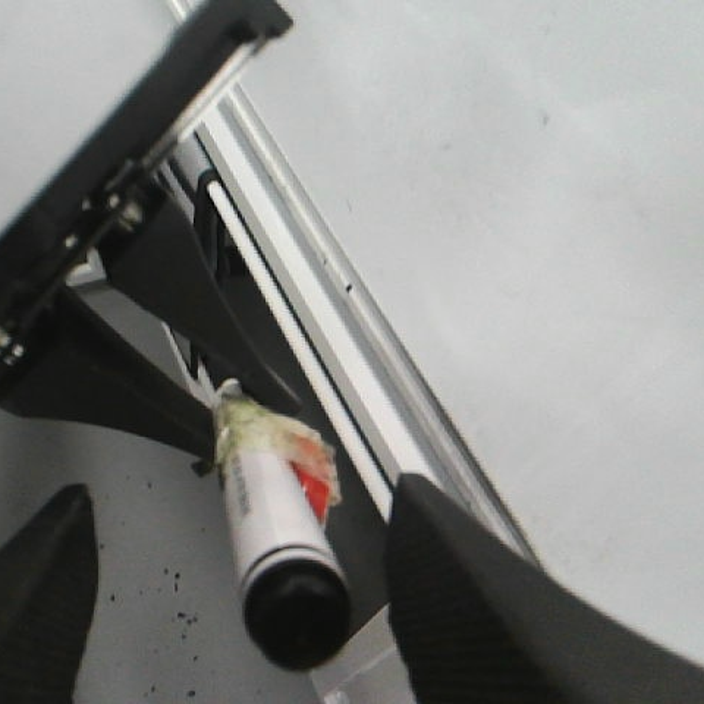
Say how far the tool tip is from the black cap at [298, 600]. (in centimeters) 2.2 centimeters.
